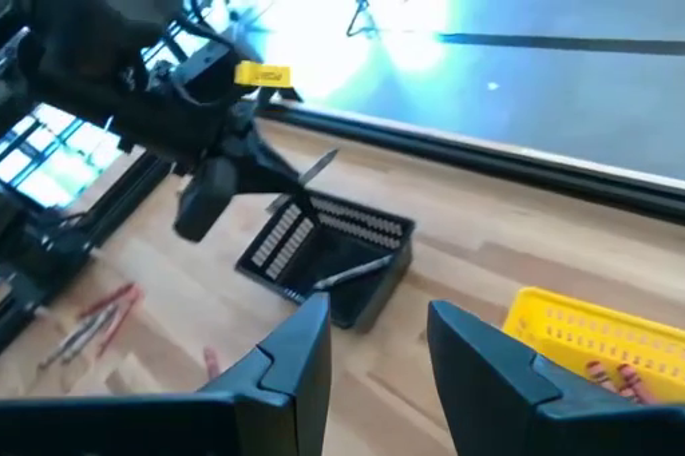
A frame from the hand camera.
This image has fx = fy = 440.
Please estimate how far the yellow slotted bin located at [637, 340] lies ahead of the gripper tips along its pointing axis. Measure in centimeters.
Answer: 13.7
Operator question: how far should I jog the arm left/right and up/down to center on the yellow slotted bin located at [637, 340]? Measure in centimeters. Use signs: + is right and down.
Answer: [17.1, 9.9]
